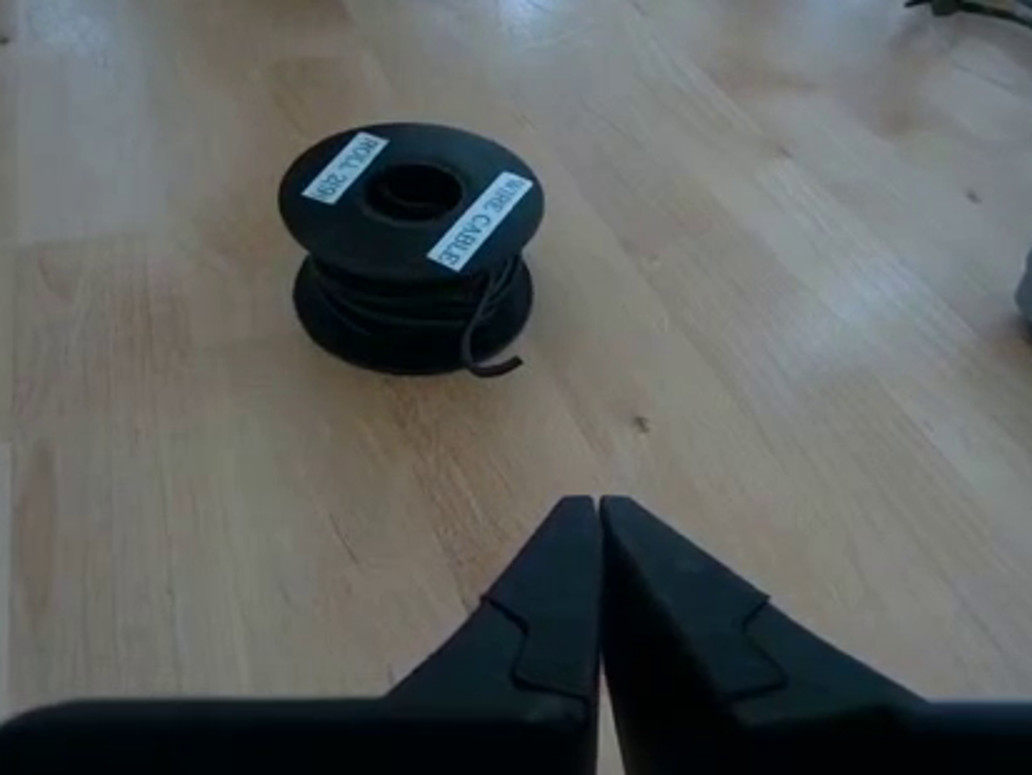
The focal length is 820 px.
<question>The small black spool at pixel x=408, y=198 width?
(1) 5.2 centimeters
(2) 2.8 centimeters
(3) 1.5 centimeters
(4) 9.7 centimeters</question>
<answer>1</answer>
<question>Work out how far the white label at pixel x=471, y=233 is from the camera's viewpoint.
(1) 31.5 centimeters
(2) 19.9 centimeters</question>
<answer>2</answer>
